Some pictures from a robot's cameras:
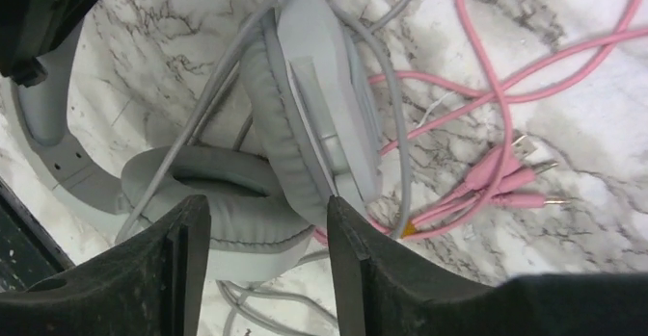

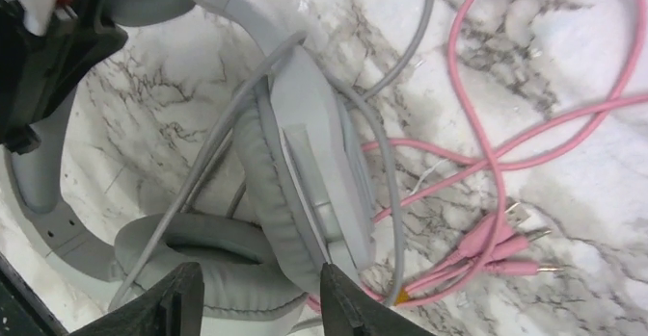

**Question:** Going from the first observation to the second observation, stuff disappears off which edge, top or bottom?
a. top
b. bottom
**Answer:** b

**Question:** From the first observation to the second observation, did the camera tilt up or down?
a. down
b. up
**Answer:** b

